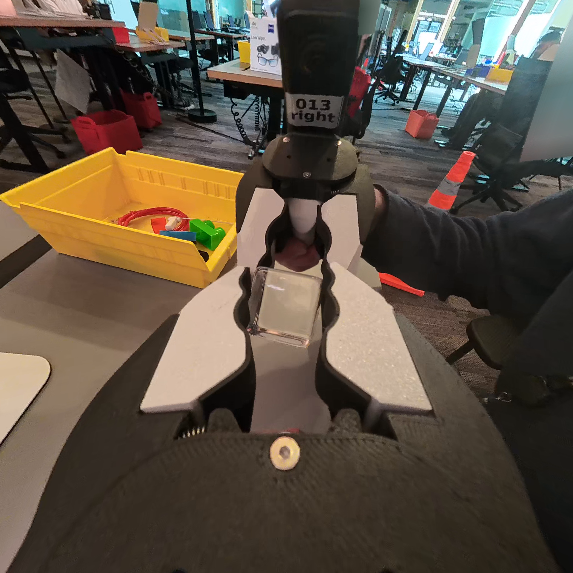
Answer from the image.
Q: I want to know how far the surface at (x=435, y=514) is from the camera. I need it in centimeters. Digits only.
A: 4.1
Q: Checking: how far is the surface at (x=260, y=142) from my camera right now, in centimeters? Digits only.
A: 269.2
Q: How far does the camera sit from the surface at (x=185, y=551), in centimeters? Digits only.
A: 3.8
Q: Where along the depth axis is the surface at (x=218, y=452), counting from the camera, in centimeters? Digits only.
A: 4.9
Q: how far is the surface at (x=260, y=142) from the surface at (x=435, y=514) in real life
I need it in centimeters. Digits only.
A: 314.1
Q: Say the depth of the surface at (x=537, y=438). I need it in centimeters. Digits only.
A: 20.9
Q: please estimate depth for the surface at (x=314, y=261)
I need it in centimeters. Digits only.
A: 23.0
